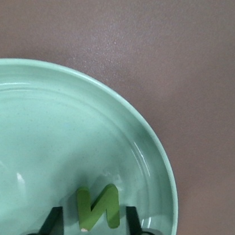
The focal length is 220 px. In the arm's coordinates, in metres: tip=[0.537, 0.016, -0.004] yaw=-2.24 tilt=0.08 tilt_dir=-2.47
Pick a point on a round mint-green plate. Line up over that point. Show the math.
Round mint-green plate: at (28, 142)
Spot straight below the gripper: (93, 217)
Offset right in the image ≈ -0.043 m
Offset up in the image ≈ 0.059 m
Image right, in the arm's axes = (cos(yaw), sin(yaw)) = (cos(-2.24), sin(-2.24)) = (-0.620, -0.784)
Image up, in the arm's axes = (-sin(yaw), cos(yaw)) = (0.784, -0.620)
Move = offset right · image right + offset up · image up = -0.043 · (-0.620, -0.784) + 0.059 · (0.784, -0.620) = (0.073, -0.003) m
New position = tip + move = (0.537, 0.016) + (0.073, -0.003) = (0.610, 0.013) m
Length of the move = √(0.073² + (-0.003)²) = 0.073 m
Lined up to begin with (within 0.02 m)? 0.073 ≥ 0.02, so no
